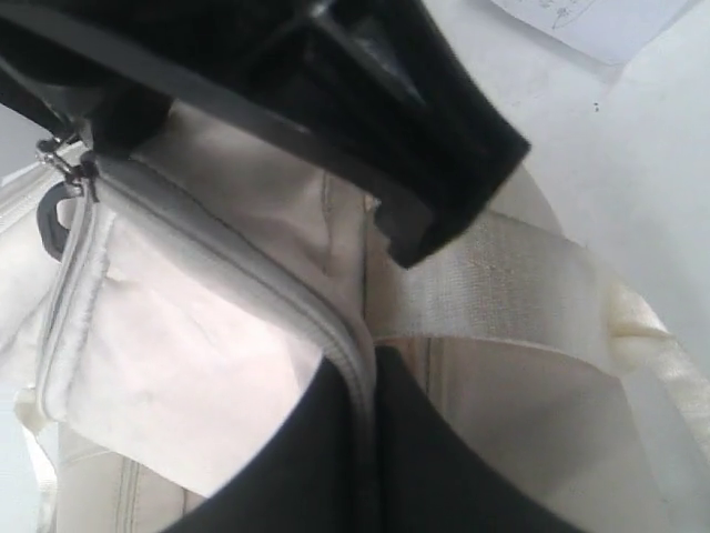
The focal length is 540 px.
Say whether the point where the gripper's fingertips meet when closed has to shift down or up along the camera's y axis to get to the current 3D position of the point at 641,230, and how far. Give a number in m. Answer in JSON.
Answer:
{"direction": "up", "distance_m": 0.038}

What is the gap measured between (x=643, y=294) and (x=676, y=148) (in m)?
0.080

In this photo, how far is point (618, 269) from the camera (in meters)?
0.267

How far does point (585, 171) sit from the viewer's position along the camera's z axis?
29.7cm

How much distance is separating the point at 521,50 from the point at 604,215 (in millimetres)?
132

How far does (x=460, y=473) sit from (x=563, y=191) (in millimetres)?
254

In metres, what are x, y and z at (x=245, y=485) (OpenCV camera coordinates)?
(-0.014, 0.031, 0.069)

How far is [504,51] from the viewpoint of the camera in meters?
0.360

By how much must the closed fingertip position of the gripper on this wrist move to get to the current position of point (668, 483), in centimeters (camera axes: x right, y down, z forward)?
(12.2, 6.3, 9.7)

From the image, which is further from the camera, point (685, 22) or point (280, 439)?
point (685, 22)

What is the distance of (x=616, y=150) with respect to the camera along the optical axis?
29.4 cm

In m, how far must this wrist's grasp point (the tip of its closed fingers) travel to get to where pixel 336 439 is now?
0.038

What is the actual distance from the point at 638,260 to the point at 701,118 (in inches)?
3.26

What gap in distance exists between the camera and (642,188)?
0.278 meters

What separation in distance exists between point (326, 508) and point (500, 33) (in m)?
0.362

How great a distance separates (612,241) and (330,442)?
0.236 meters

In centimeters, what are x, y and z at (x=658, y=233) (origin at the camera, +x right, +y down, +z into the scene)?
(14.7, -0.4, 26.5)

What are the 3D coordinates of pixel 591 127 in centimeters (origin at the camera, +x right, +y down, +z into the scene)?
(13.3, -6.4, 30.6)

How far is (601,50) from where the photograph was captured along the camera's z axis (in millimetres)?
323

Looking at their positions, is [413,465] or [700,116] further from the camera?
[700,116]

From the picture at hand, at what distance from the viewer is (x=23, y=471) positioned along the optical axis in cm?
37.0

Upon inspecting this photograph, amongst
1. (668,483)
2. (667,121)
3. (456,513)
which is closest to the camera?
(456,513)

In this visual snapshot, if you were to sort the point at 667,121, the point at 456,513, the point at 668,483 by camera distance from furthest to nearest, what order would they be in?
the point at 667,121, the point at 668,483, the point at 456,513

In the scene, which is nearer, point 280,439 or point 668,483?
point 280,439

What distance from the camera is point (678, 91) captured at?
29.1 centimetres

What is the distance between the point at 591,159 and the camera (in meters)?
0.298

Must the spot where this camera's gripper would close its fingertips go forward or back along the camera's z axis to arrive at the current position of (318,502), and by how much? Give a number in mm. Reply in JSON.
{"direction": "back", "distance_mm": 54}
